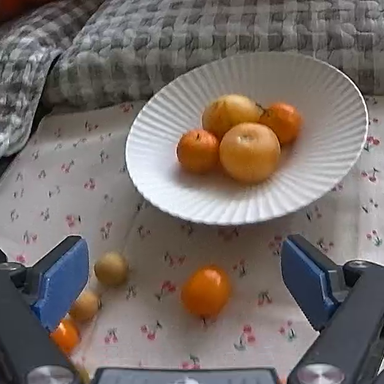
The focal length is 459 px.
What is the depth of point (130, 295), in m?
0.34
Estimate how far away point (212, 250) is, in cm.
35.4
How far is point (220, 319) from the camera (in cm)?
30.7
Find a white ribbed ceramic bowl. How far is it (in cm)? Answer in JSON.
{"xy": [336, 96], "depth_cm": 39.2}
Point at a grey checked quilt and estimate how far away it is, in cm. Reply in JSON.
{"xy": [311, 28], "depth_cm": 44.6}
